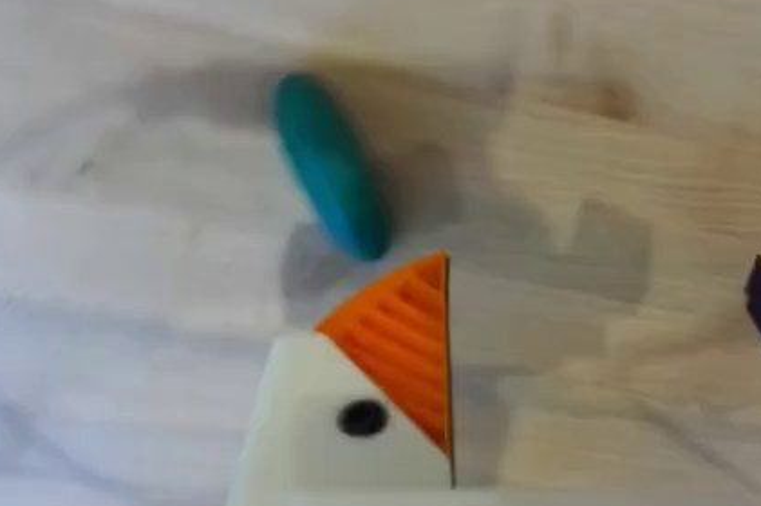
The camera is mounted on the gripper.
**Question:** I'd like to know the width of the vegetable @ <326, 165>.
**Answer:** 3.2 cm, roughly.

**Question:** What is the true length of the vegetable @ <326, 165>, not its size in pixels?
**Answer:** I'd put the vegetable @ <326, 165> at 8.8 cm.

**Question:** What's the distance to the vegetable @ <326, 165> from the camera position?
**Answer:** The depth is 27.9 cm.

